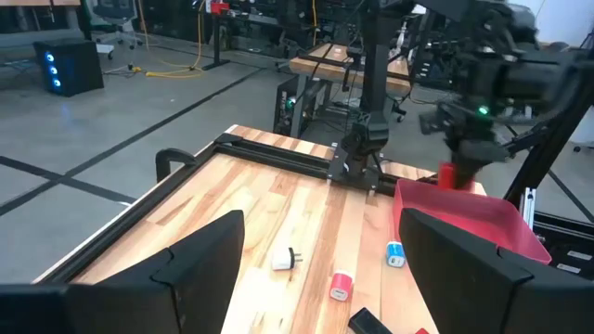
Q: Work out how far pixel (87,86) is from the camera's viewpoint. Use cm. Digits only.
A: 346
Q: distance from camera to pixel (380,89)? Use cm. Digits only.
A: 66
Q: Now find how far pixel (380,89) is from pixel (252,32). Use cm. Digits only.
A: 488
